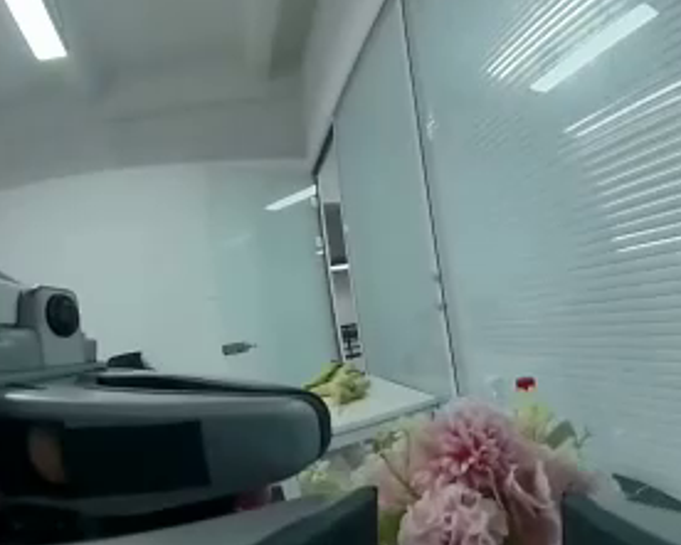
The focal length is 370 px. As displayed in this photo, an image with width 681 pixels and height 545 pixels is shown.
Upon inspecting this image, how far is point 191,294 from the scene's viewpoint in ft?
9.72

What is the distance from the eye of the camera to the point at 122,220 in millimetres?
2981

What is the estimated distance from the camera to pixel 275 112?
3365mm

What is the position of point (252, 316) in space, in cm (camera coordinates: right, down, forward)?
(-69.1, 33.8, 301.1)

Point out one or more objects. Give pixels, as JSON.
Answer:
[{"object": "flowers", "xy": [465, 524]}]

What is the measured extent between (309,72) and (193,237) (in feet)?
5.26

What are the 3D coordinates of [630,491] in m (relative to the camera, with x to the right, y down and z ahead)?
(0.481, 0.387, 0.444)

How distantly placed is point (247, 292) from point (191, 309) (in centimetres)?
45.1

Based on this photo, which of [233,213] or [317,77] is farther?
[233,213]

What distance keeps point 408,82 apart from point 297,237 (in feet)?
6.67

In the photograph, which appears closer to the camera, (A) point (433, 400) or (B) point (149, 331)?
(A) point (433, 400)

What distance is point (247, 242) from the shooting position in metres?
3.11

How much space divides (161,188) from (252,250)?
2.969 feet

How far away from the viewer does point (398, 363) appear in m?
1.64

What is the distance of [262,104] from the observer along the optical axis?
11.029 feet

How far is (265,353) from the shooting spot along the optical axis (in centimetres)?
297.3

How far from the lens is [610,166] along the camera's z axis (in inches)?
20.93

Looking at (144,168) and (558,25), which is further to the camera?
(144,168)
